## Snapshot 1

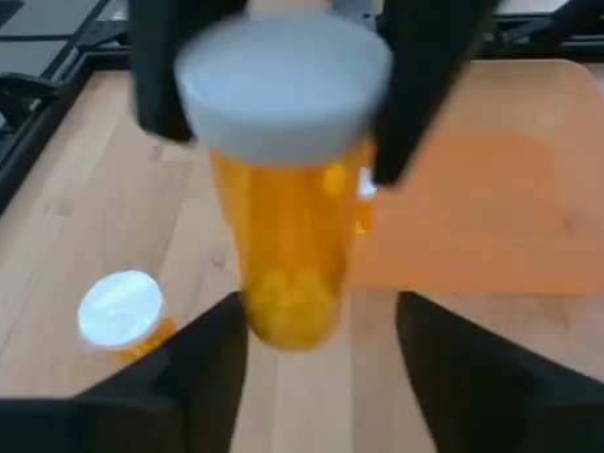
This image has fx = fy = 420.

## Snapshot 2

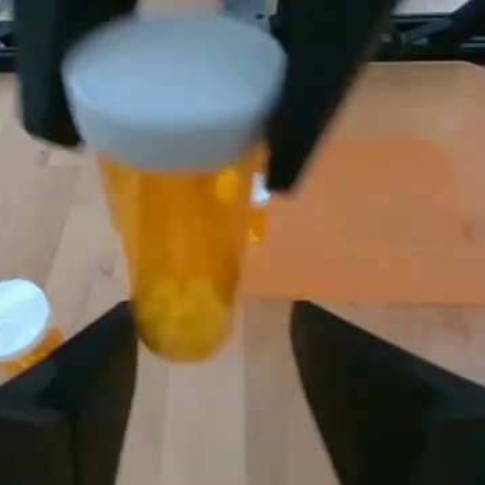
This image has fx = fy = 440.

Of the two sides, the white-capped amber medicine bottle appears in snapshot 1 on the left.
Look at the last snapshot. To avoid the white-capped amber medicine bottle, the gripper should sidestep right.
